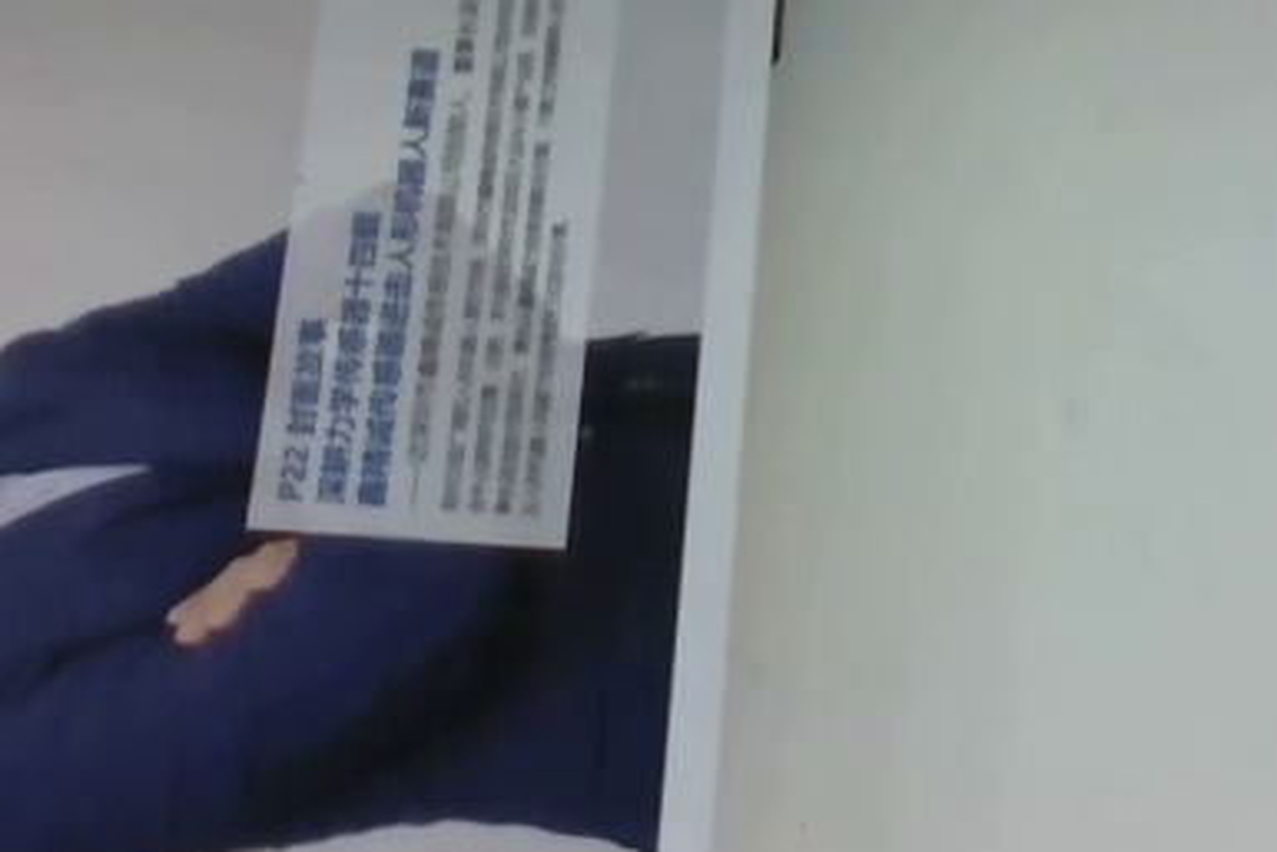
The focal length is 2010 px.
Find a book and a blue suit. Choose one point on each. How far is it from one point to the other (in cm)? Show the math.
Book: at (247, 240), depth ≈ 33.5 cm
Blue suit: at (61, 754), depth ≈ 30.9 cm
Gap in the image plane ≈ 8.4 cm
Depth gap = 33.5 - 30.9 = 2.6 cm
Distance = √(gap in the image plane² + depth gap²) = √(8.4² + 2.6²) = 8.8 cm
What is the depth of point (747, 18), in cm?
34.6
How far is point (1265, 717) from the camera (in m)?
0.378
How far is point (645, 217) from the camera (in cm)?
33.6
